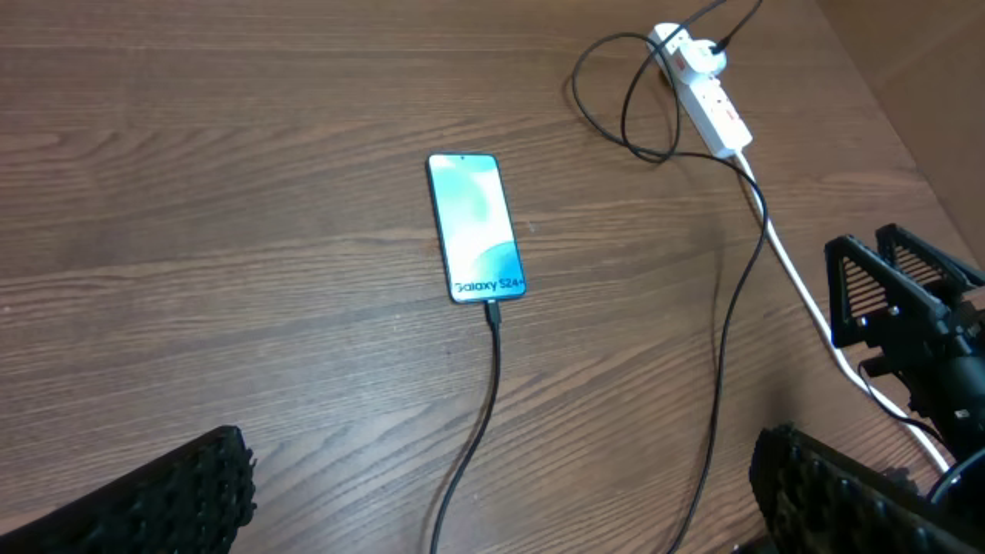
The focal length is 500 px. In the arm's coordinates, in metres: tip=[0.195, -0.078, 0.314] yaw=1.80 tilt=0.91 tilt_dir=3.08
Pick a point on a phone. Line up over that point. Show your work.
Phone: at (484, 268)
Where the gripper would land: (342, 481)
Gap right in the picture ~ 0.107 m
Gap up in the picture ~ 0.189 m
Picture right, in the arm's axes = (cos(yaw), sin(yaw)) = (cos(1.80), sin(1.80)) = (-0.227, 0.974)
Picture up, in the arm's axes = (-sin(yaw), cos(yaw)) = (-0.974, -0.227)
Move = gap right * picture right + gap up * picture up = 0.107 * (-0.227, 0.974) + 0.189 * (-0.974, -0.227) = (-0.208, 0.061) m
New position = tip + move = (0.195, -0.078) + (-0.208, 0.061) = (-0.013, -0.017) m
Distance to move = sqrt((-0.208)**2 + 0.061**2) = 0.217 m
Lined up already (within 0.02 m)? 0.217 >= 0.02, so no
